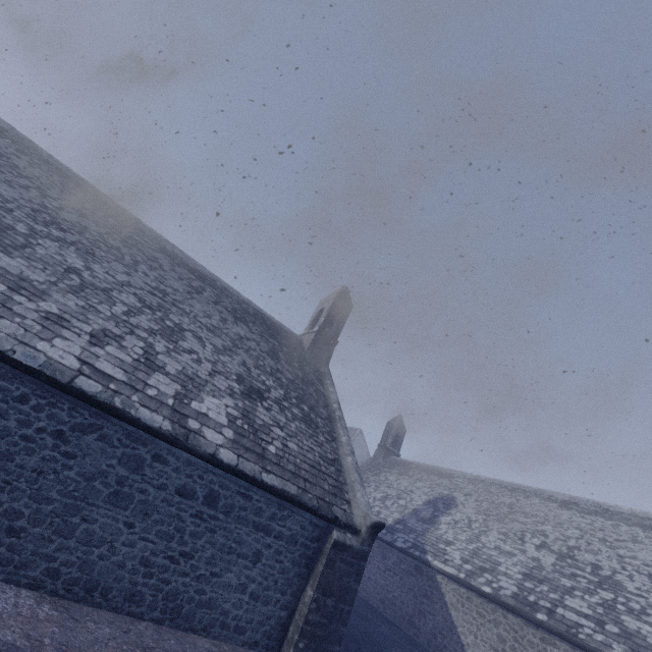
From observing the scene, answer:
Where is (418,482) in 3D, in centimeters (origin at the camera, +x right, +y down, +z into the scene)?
(668, 1133, 2361)

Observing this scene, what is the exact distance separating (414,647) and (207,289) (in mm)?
16201

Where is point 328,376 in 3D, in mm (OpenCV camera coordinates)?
(112, 2220, 14352)

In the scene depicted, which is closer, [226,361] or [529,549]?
[226,361]

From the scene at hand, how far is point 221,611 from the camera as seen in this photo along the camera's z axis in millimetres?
6586

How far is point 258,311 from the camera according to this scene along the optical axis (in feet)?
48.6

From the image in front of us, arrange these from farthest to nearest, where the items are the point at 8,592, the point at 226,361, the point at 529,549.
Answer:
1. the point at 529,549
2. the point at 226,361
3. the point at 8,592

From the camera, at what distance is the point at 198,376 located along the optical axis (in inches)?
332

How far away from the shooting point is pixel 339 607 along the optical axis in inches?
299

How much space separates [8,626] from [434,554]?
53.8 ft

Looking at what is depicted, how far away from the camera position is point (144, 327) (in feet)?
27.4

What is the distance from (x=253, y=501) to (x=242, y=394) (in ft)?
9.34

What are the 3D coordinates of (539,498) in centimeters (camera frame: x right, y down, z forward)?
(1234, 998, 1884)

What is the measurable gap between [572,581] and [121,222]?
21.9 metres

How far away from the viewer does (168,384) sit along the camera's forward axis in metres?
7.48

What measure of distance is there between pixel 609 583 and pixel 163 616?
51.3 ft

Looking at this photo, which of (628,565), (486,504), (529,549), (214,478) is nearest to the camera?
(214,478)

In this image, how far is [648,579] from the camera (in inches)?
479

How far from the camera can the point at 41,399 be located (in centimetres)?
569

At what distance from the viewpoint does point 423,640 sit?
45.1 ft

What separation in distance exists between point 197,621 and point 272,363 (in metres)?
7.11

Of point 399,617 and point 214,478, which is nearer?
point 214,478

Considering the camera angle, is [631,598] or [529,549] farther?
[529,549]
